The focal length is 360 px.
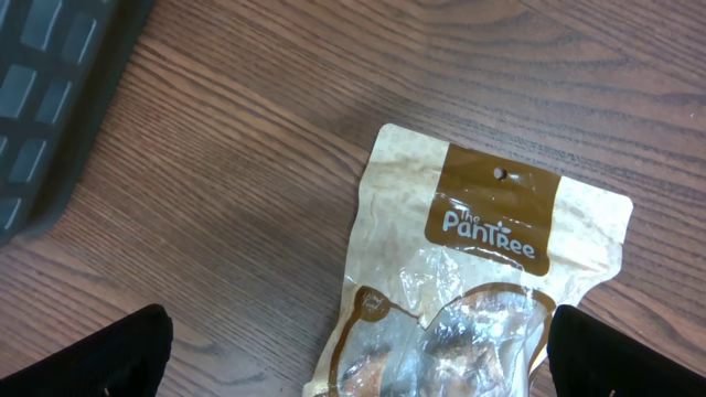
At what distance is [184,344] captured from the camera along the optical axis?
0.796ft

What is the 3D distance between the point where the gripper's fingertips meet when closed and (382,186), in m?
0.122

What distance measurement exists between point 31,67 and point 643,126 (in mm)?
329

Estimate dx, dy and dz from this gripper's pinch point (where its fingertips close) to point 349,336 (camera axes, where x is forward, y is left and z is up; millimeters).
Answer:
(120, 2, -49)

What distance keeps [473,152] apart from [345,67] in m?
0.096

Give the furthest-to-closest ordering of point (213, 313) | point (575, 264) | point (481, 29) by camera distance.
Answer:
point (213, 313), point (481, 29), point (575, 264)

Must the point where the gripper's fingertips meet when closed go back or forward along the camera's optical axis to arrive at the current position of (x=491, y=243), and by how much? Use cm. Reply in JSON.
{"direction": "forward", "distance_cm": 9.9}

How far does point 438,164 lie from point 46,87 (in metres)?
0.215

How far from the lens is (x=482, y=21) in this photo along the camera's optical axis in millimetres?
217

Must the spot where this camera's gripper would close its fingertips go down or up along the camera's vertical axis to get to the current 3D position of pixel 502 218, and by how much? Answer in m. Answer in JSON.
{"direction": "up", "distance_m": 0.023}

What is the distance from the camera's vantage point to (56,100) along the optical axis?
192 mm

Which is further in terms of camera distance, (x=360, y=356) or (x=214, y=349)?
(x=214, y=349)

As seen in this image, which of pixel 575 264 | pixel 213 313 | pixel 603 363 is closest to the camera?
pixel 603 363

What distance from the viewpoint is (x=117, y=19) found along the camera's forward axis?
208 millimetres

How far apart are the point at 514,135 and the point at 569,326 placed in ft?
0.527

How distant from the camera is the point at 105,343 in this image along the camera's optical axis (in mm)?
71

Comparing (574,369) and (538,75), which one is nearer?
(574,369)

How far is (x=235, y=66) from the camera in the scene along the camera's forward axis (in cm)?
23.3

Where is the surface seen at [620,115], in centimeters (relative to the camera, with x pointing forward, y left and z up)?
(21.1, -15.9, 5.0)

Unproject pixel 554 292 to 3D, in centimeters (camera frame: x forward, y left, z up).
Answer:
(19.2, -10.8, -5.0)

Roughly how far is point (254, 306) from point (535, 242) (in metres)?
0.178

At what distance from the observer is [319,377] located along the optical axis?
0.701 ft

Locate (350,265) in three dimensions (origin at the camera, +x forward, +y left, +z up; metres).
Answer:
(0.221, 0.002, -0.040)

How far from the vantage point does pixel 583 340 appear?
75 millimetres

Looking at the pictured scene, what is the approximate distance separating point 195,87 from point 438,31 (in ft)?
0.527

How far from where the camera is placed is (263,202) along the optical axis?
23.4cm

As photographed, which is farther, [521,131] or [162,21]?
[162,21]
